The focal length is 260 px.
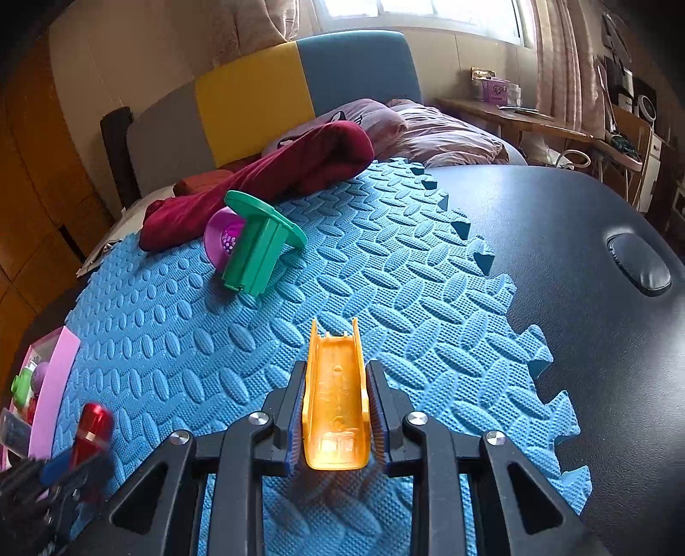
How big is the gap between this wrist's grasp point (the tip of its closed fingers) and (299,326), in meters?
0.04

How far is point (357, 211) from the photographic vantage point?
24.1cm

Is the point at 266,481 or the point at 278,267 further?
the point at 278,267

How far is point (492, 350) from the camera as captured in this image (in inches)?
4.88

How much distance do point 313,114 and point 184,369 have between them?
833 millimetres

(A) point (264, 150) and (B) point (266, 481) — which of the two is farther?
(A) point (264, 150)

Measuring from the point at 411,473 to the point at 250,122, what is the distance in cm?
93.5

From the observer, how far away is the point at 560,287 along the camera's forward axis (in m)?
0.14

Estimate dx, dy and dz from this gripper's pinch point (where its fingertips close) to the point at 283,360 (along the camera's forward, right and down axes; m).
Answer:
(0.016, -0.031, -0.001)

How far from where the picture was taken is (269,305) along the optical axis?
6.96 inches

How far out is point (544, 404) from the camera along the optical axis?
3.77 inches

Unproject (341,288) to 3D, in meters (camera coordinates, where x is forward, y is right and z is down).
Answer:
(0.176, 0.004, -0.007)

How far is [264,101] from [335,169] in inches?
26.33

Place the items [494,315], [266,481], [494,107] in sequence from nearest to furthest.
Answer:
[266,481] → [494,315] → [494,107]

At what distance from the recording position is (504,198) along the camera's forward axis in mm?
242

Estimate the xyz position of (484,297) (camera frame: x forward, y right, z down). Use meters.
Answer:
(0.148, 0.095, -0.001)

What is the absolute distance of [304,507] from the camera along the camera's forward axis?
3.51 inches

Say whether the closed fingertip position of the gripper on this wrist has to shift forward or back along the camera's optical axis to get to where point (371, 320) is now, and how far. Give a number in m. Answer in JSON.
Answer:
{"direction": "forward", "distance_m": 0.025}

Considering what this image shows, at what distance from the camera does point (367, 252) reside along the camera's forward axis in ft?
0.65

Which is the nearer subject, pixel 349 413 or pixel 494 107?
pixel 349 413

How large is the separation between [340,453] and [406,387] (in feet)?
0.16

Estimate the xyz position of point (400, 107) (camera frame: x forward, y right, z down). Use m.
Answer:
(0.568, 0.177, -0.529)

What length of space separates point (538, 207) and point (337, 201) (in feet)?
0.78

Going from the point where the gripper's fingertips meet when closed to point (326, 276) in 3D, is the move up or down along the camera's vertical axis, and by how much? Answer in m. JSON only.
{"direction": "up", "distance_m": 0.052}

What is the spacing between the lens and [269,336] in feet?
0.52

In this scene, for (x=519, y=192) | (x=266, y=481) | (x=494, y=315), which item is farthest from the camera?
(x=519, y=192)

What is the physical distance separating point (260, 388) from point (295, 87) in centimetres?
88.0
